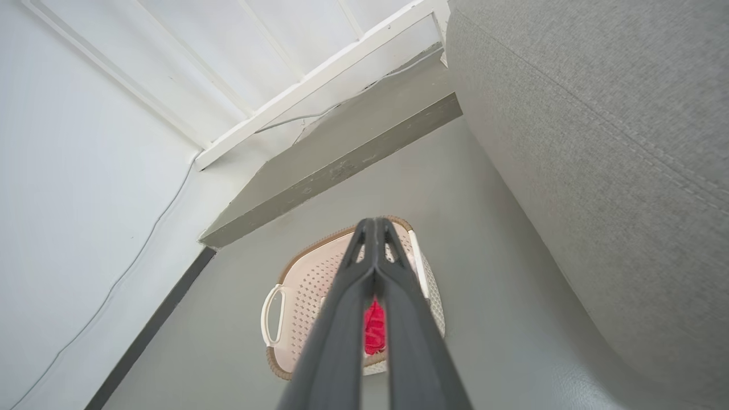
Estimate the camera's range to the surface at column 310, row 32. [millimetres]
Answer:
roughly 888 millimetres
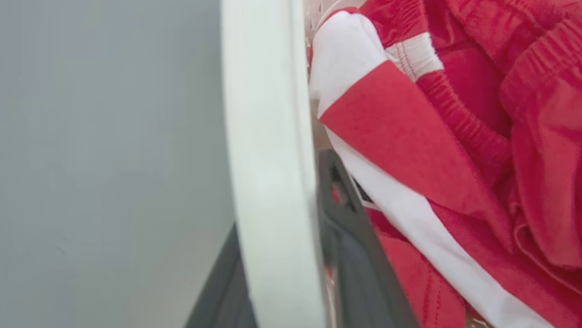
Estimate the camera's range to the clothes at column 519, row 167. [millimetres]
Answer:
roughly 135 millimetres
